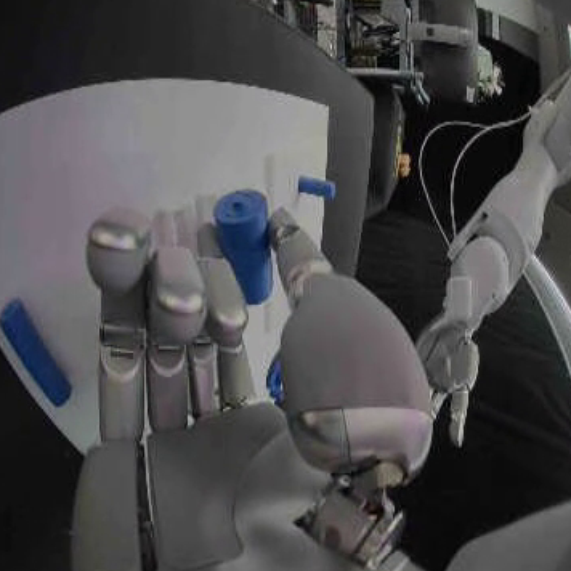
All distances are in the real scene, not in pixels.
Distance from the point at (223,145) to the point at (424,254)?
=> 237.2 cm
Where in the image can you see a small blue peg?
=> (313,185)
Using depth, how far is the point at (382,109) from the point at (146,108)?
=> 145.3 cm
